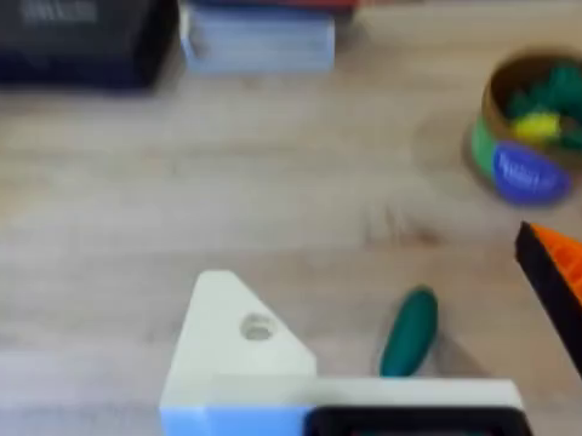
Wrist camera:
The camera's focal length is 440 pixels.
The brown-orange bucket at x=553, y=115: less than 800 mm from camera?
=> Yep
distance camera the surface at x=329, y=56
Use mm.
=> Around 555 mm
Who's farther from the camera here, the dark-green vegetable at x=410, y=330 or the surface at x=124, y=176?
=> The surface at x=124, y=176
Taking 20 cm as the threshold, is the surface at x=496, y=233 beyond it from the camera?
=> Yep
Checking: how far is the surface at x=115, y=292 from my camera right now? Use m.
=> Around 0.421 m
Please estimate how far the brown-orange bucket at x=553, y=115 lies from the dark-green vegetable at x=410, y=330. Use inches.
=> Around 8.7 in
